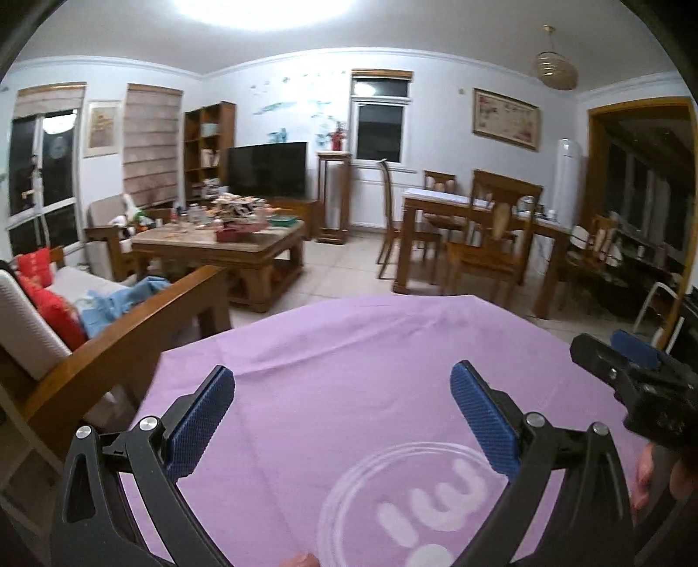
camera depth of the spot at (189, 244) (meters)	1.69
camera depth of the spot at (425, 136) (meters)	3.01
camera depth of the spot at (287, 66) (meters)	2.86
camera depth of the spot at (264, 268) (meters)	1.71
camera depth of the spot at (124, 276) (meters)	2.09
